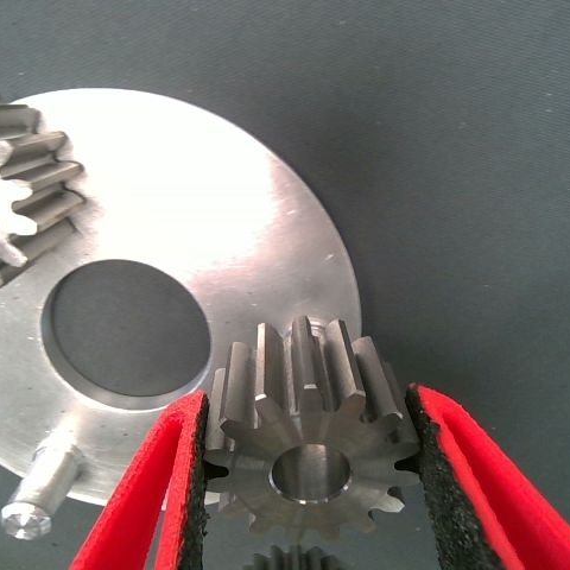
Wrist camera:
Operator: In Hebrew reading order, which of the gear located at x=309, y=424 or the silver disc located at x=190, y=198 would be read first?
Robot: the gear
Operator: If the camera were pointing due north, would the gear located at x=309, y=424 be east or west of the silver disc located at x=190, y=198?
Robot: east
